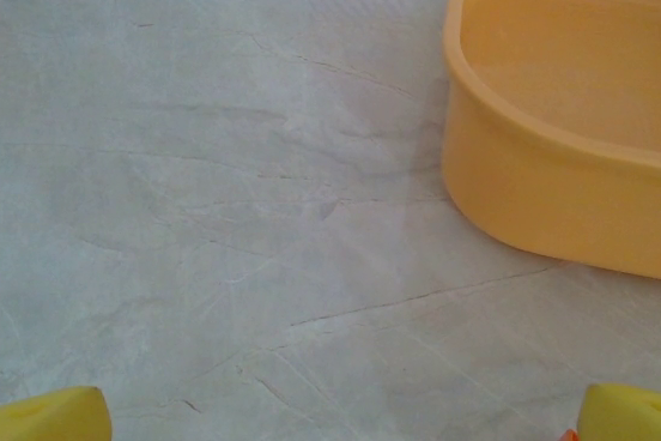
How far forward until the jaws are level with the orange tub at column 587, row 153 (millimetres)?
49

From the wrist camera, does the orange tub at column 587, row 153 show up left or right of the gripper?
right

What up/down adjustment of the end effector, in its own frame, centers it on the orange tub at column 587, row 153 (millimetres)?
38 up

